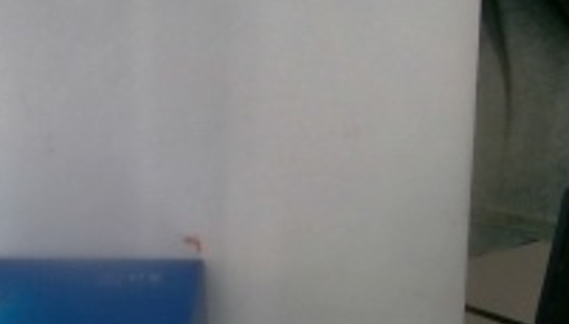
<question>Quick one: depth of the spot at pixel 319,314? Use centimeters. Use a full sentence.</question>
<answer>The spot at pixel 319,314 sits 34.8 centimetres from the camera.</answer>
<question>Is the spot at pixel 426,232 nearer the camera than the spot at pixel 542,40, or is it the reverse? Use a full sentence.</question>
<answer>Comparing how far the spot at pixel 426,232 and the spot at pixel 542,40 are from the camera, the nearer is the spot at pixel 426,232.</answer>
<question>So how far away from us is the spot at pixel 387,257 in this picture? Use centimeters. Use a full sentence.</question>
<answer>The distance between the lens and the spot at pixel 387,257 is 34.4 centimetres.</answer>
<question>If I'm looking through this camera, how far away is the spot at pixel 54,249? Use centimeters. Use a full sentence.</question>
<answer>The camera sees the spot at pixel 54,249 at a depth of 33.2 centimetres.</answer>
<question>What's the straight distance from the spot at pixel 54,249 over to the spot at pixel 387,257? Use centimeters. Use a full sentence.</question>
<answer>The 3D distance between the spot at pixel 54,249 and the spot at pixel 387,257 comes to 18.5 centimetres.</answer>
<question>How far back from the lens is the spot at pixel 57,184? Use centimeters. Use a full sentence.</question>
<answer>Seen from the camera, the spot at pixel 57,184 lies at a depth of 32.4 centimetres.</answer>
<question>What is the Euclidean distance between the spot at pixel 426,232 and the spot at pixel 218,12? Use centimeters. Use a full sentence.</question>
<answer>Measured in 3D, the distance from the spot at pixel 426,232 to the spot at pixel 218,12 is 16.0 centimetres.</answer>
